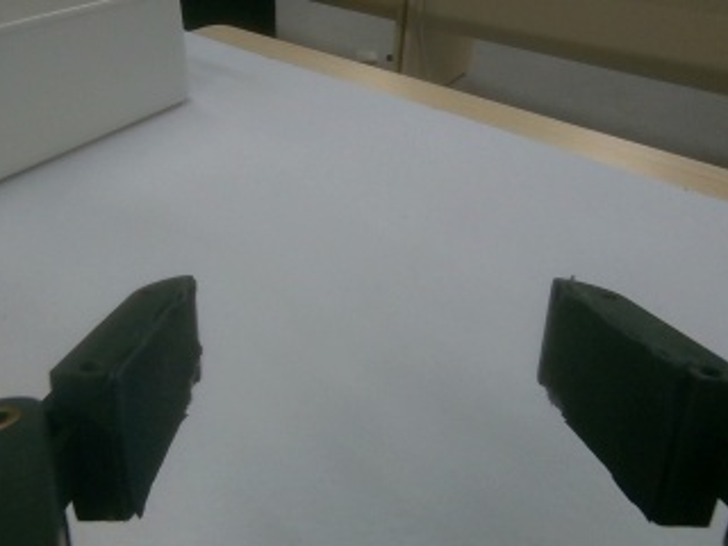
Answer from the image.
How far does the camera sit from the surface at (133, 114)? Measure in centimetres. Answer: It's 37.7 centimetres away.
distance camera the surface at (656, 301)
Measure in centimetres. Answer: About 27.4 centimetres from the camera.
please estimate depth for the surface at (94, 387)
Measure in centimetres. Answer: Around 6.2 centimetres.
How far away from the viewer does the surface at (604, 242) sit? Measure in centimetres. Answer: Maybe 30.9 centimetres.
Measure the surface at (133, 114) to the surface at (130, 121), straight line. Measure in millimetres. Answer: Around 6 millimetres.
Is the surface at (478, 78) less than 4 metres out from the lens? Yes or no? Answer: Yes
